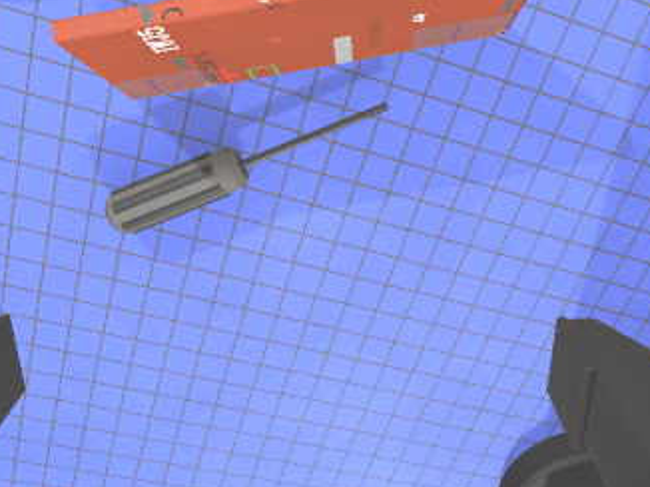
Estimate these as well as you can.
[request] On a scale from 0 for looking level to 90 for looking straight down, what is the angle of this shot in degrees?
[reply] 62 degrees
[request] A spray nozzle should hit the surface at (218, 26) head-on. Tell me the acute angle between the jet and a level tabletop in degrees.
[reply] 31 degrees
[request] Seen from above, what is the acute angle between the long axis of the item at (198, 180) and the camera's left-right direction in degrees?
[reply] 22 degrees
